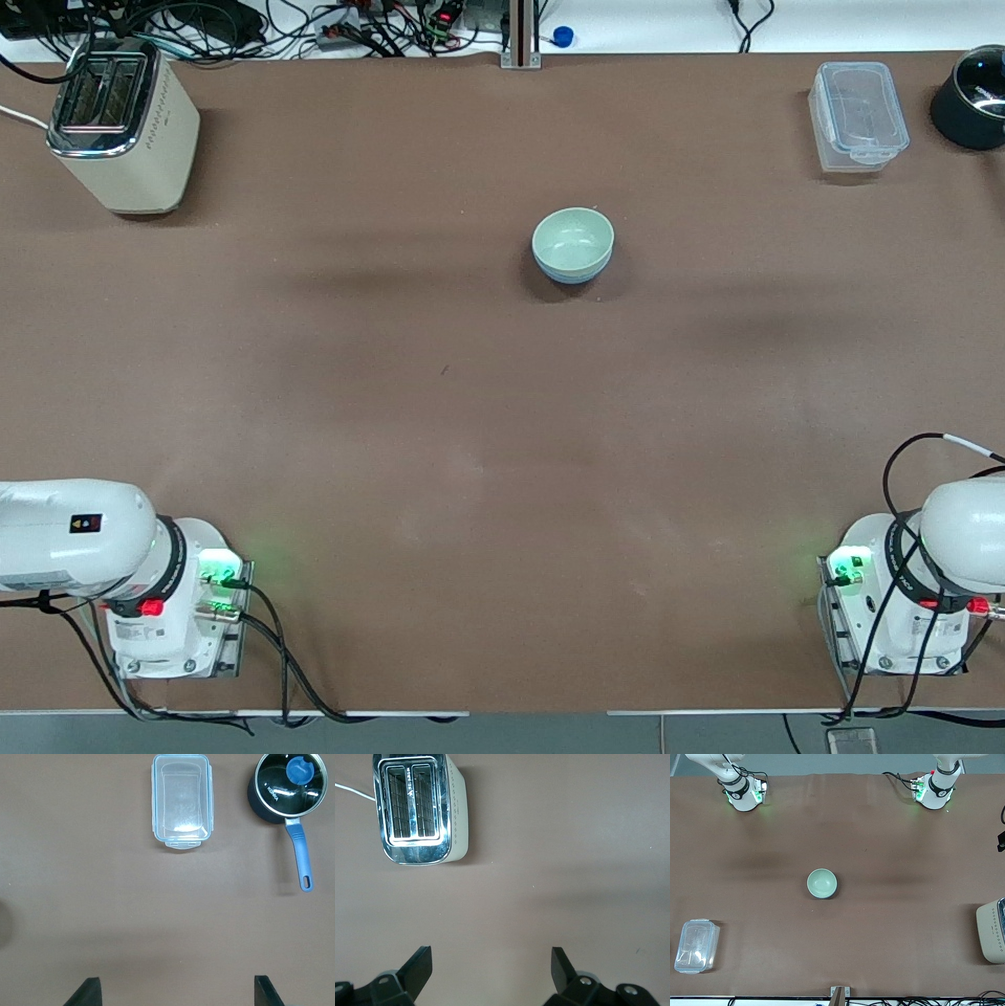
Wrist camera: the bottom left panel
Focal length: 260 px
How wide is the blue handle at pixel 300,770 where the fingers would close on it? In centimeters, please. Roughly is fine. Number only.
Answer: 6
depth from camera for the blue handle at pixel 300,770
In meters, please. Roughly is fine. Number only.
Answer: 0.59
